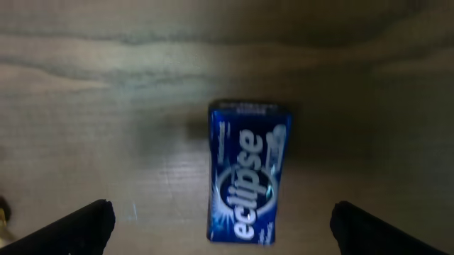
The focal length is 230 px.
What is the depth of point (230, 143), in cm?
10.6
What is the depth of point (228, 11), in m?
0.11
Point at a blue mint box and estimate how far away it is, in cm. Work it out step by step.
Position in the image: (250, 125)
Opposite edges: (211, 170), (280, 174)
Apparent span = √((280 − 211)² + (174 − 170)²) = 69 px
Physical span ≈ 3.3 cm
Distance = focal length × physical span ÷ apparent span = 230 × 3.3 ÷ 69 = 11.0 cm
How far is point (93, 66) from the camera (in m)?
0.12
